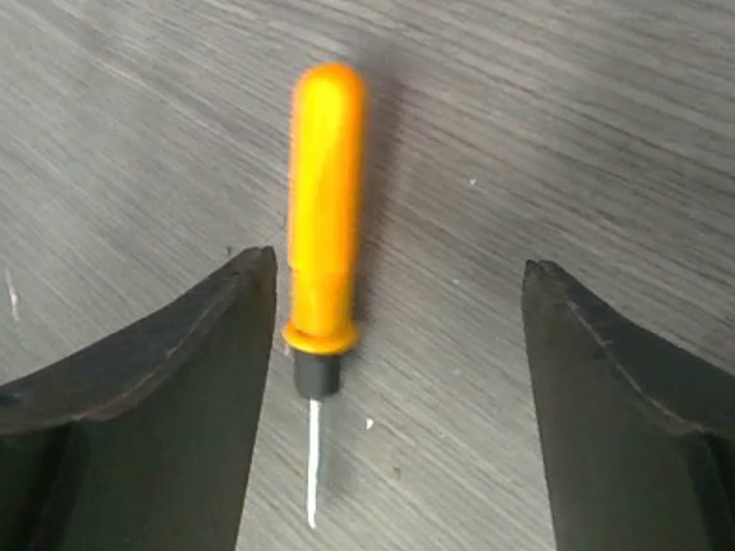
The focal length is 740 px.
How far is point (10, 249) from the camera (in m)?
0.316
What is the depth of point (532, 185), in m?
0.167
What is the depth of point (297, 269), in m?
0.187
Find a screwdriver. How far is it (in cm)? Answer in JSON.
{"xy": [329, 96], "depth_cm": 17.1}
